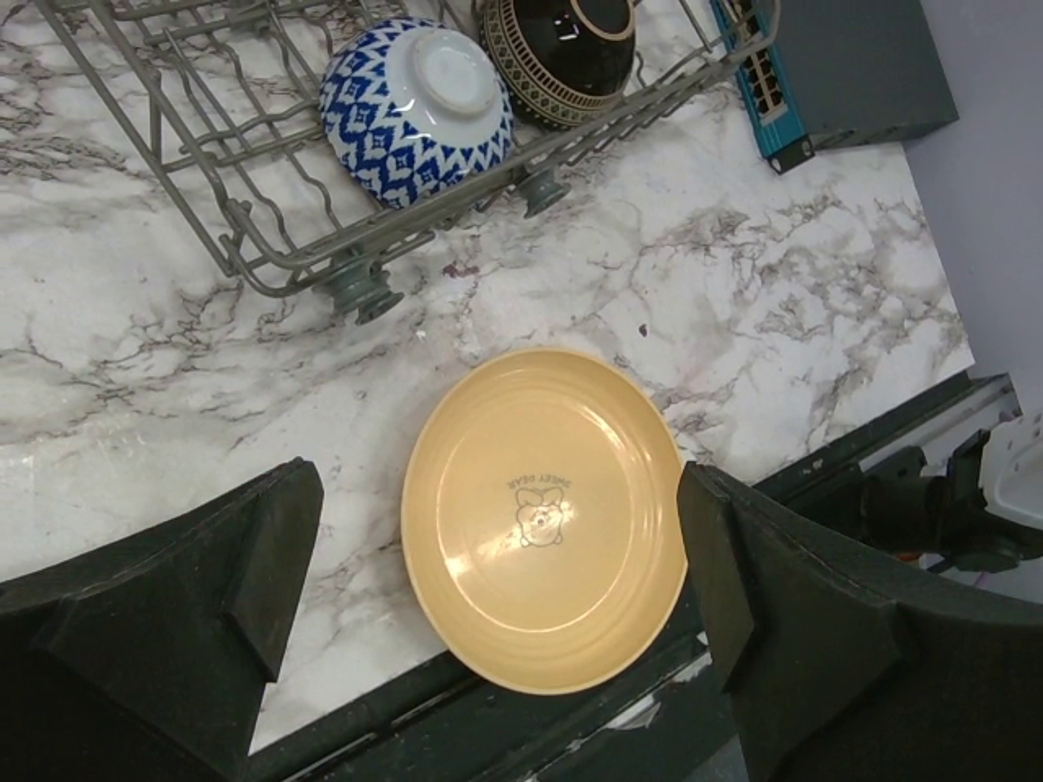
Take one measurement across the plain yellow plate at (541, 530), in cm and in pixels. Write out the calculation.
Real size ≈ 19.6 cm
Opposite edges: (534, 351), (551, 693)
Size in pixels = sqrt((551 - 534)^2 + (693 - 351)^2) = 342 px
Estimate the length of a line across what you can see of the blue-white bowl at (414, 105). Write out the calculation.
Real size ≈ 9.9 cm
Opposite edges: (334, 146), (493, 66)
Size in pixels = sqrt((493 - 334)^2 + (146 - 66)^2) = 178 px
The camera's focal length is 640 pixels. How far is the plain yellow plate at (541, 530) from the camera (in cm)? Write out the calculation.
Distance from the camera = focal length * real size / size in pixels = 640 * 19.6 / 342 = 36.7 cm
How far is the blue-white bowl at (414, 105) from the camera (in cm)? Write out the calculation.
Distance from the camera = focal length * real size / size in pixels = 640 * 9.9 / 178 = 35.6 cm
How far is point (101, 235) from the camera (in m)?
0.305
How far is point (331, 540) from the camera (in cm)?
33.5
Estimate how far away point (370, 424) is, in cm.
35.5
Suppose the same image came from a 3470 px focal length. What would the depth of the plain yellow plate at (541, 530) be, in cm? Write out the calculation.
Distance from the camera = focal length * real size / size in pixels = 3470 * 19.6 / 342 = 198.9 cm
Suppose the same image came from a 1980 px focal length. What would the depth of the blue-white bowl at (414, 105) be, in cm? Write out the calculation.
Distance from the camera = focal length * real size / size in pixels = 1980 * 9.9 / 178 = 110.1 cm
